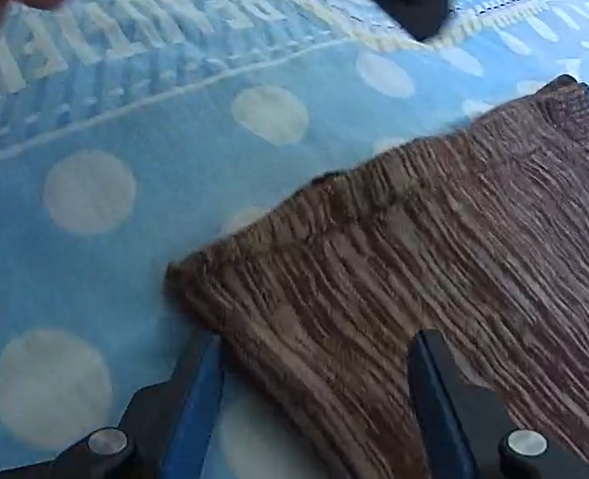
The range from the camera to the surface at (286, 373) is 0.122 metres.
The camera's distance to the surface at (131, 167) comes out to 0.150 metres.
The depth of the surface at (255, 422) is 0.114 metres.
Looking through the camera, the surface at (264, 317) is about 0.130 metres away.
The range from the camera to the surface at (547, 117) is 0.228 metres.
